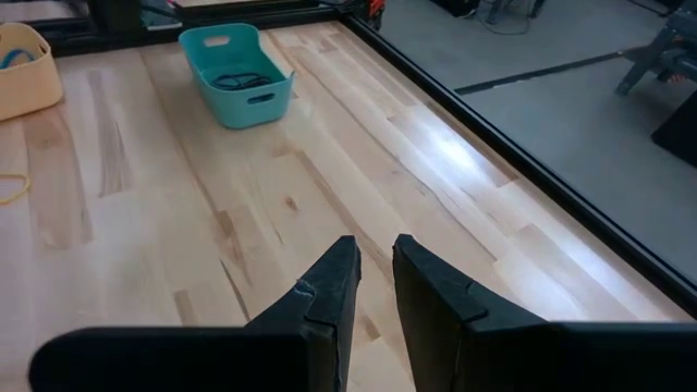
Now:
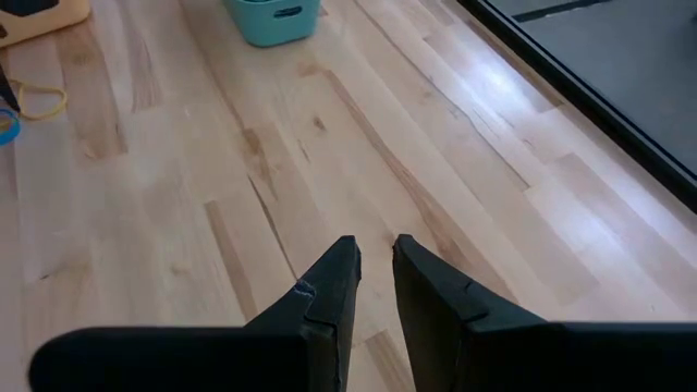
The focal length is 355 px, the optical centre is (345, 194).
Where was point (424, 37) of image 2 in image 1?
[388, 117]
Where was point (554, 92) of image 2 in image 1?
[509, 166]
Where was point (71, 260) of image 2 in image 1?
[16, 368]
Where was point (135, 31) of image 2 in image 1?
[108, 114]
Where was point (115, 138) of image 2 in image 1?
[80, 225]
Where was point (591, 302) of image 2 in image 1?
hidden
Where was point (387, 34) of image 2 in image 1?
[354, 115]
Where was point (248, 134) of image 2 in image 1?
[221, 216]
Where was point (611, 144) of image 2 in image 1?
[564, 214]
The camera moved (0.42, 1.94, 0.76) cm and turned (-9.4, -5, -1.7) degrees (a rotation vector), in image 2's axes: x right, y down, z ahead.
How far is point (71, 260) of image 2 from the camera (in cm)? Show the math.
In image 1: (16, 368)
Lens distortion: small
Corrected for the turn = (16, 368) rotated by (9.4, 5, 1.7) degrees = (82, 283)
Shift in y = 283 - 260 = 23 px
Pixels from centre = 283 - 194 = 89 px
Depth = (focal length × move down - pixels from centre × move ahead) / shift = (355 × 1.94 - 89 × 0.76) / 23 = (688.7 - 67.64) / 23 = 621.06 / 23 = 27.0 cm
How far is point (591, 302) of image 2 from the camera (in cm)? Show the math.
In image 1: hidden, so can't triangulate
Depth ≈ 27.6 cm
